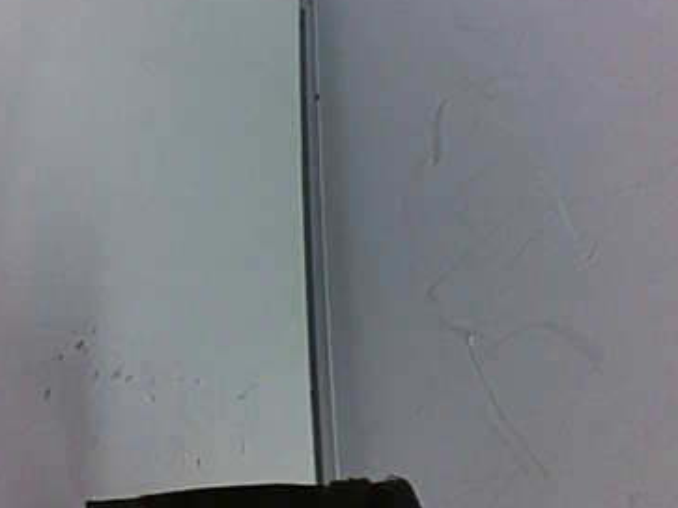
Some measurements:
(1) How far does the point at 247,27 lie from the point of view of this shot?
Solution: approx. 50.7 cm
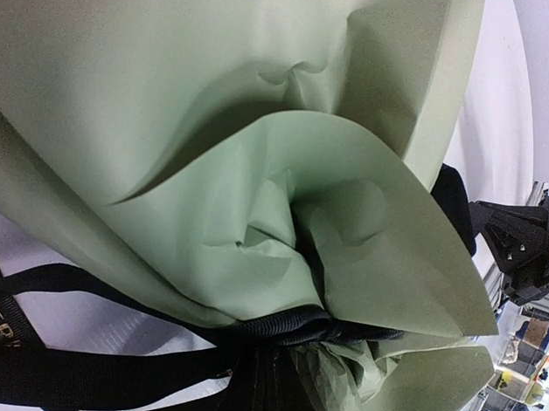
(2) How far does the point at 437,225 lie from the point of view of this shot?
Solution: approx. 7.0 cm
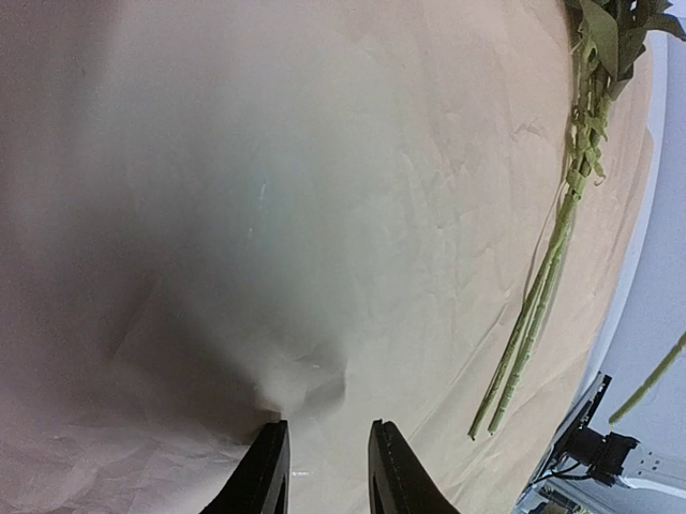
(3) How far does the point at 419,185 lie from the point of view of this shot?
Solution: approx. 9.4 cm
